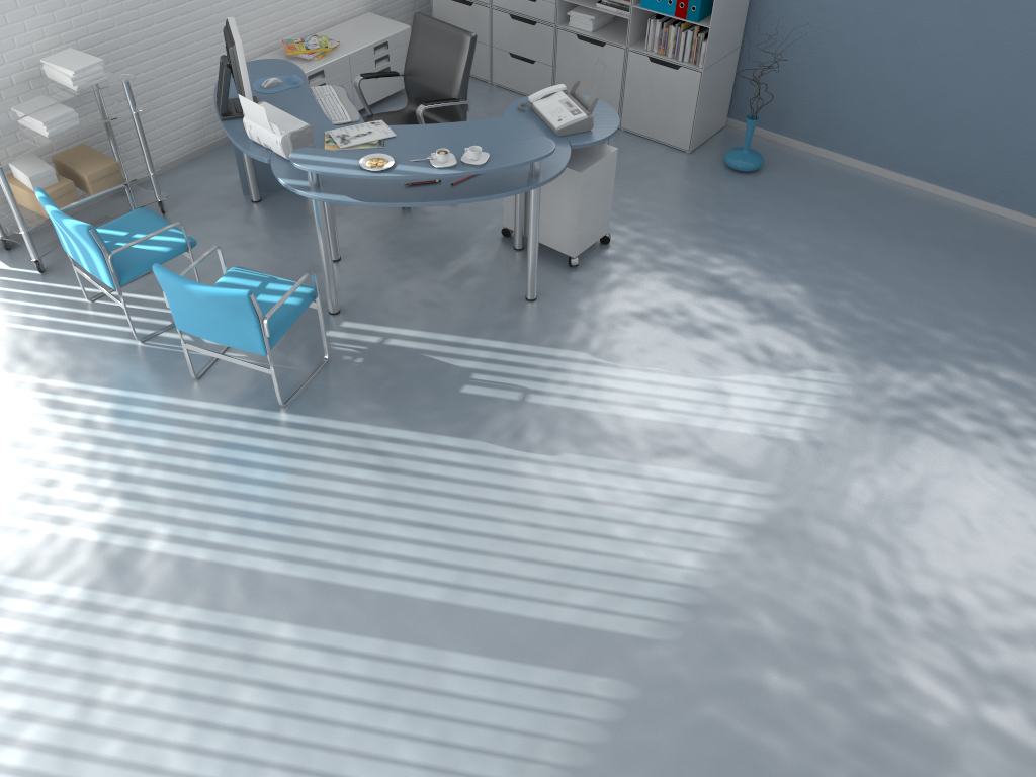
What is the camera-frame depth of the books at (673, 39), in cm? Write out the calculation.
Edges: (675, 23), (673, 59)
True span across the view ~ 23.0 cm
Span in pixels = sqrt((675 - 673)**2 + (59 - 23)**2) = 36 px
Focal length ~ 900 px
Distance = focal length * true span / span in pixels = 900 * 23.0 / 36 = 575.0 cm
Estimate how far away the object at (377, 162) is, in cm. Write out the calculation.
Edges: (359, 162), (395, 162)
True span across the view ~ 16.5 cm
Span in pixels = 395 - 359 = 36 px
Distance = focal length * true span / span in pixels = 900 * 16.5 / 36 = 412.5 cm
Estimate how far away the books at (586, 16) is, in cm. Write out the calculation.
Edges: (567, 14), (610, 16)
True span across the view ~ 29.5 cm
Span in pixels = sqrt((610 - 567)**2 + (16 - 14)**2) = 43 px
Distance = focal length * true span / span in pixels = 900 * 29.5 / 43 = 617.4 cm
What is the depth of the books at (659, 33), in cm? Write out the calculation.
Edges: (661, 19), (657, 53)
True span across the view ~ 22.7 cm
Span in pixels = sqrt((661 - 657)**2 + (53 - 19)**2) = 34 px
Distance = focal length * true span / span in pixels = 900 * 22.7 / 34 = 600.9 cm
